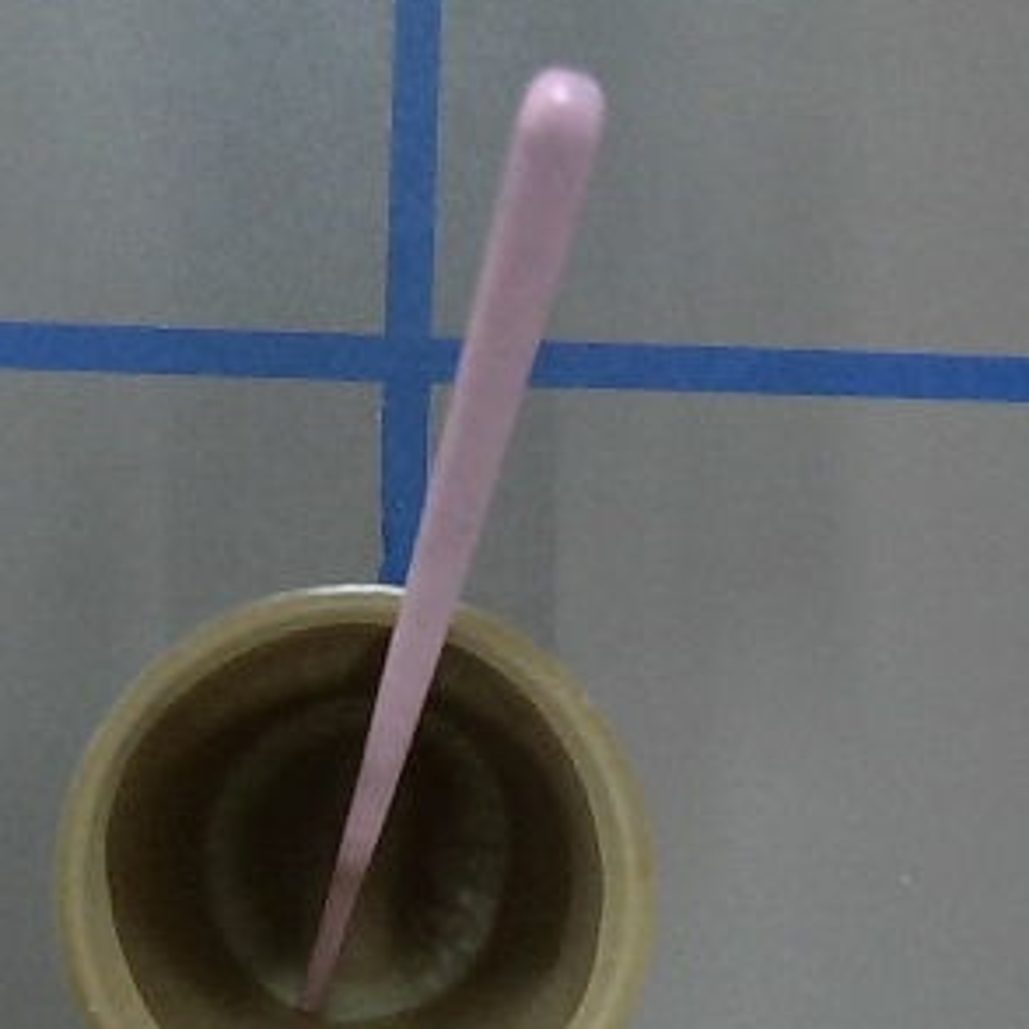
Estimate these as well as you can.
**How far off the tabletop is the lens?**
~34.7 centimeters

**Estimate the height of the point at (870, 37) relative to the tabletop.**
~0.0 centimeters

